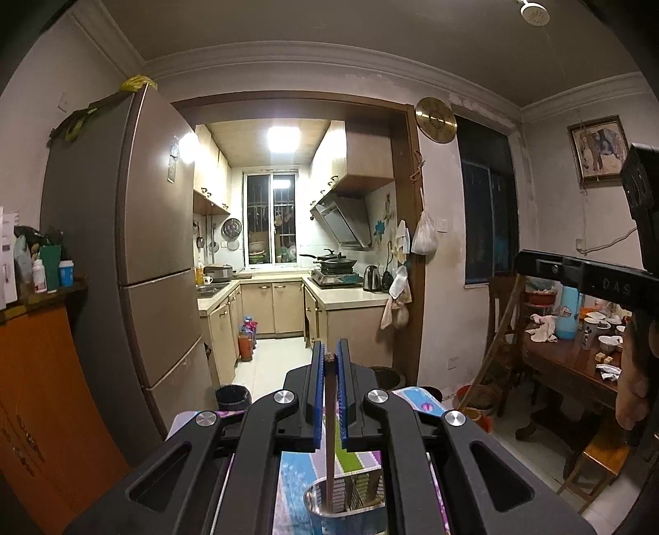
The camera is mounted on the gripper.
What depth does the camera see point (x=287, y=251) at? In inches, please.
around 143.0 in

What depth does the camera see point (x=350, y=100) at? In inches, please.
around 50.0 in

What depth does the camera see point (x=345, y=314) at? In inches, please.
around 68.0 in

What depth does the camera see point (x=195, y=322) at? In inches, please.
around 43.6 in

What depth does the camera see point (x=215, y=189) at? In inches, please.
around 91.5 in

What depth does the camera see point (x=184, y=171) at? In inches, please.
around 37.3 in

